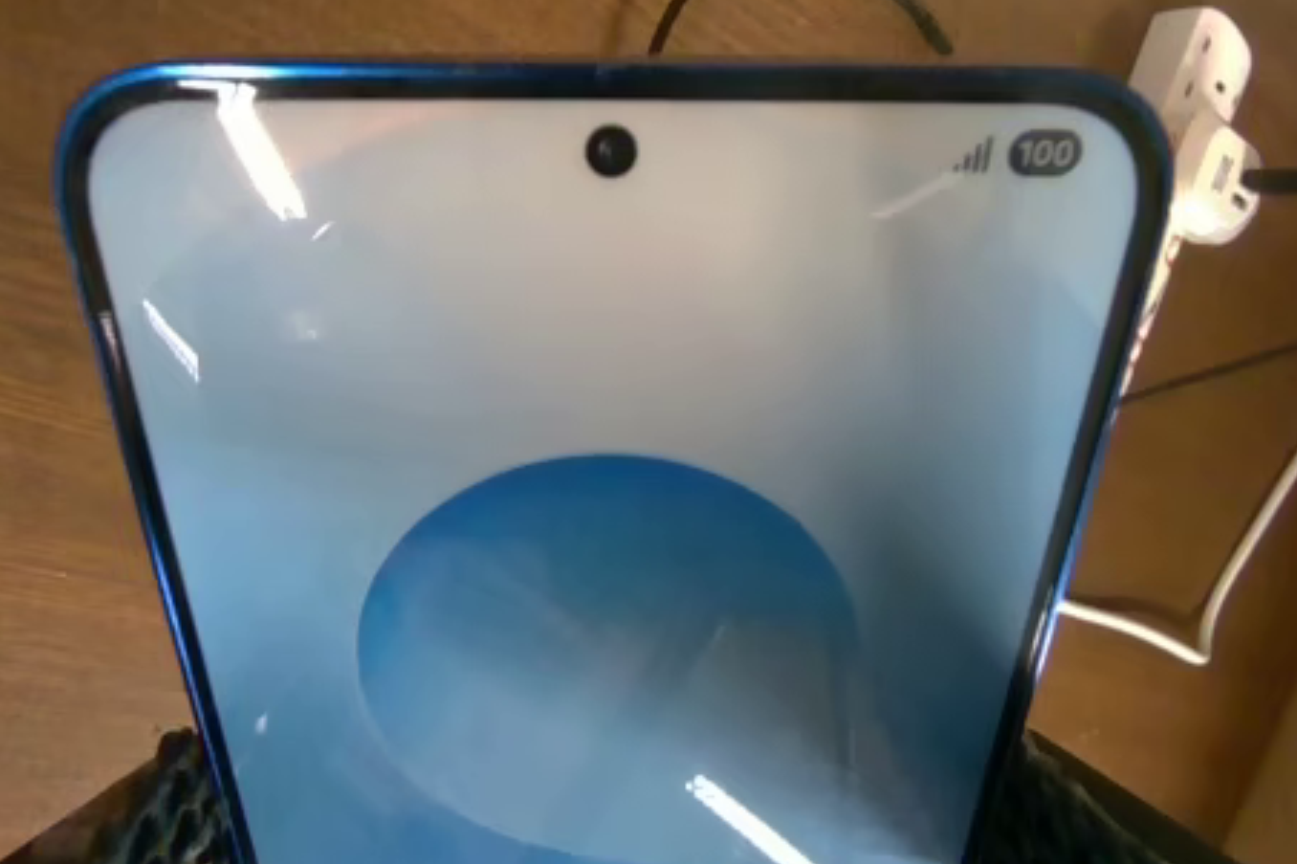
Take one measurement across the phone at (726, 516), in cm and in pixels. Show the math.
Actual span ≈ 7.6 cm
Endpoints: (144, 516), (1080, 516)
Span in pixels = 1080 − 144 = 936 px
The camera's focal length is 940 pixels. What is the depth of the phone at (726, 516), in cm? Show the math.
Depth = focal length × actual span ÷ span in pixels = 940 × 7.6 ÷ 936 = 7.6 cm
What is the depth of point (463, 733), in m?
0.08
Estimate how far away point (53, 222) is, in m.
0.26
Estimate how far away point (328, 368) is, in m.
0.07
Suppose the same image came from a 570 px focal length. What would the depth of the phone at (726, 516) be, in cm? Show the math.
Depth = focal length × actual span ÷ span in pixels = 570 × 7.6 ÷ 936 = 4.6 cm
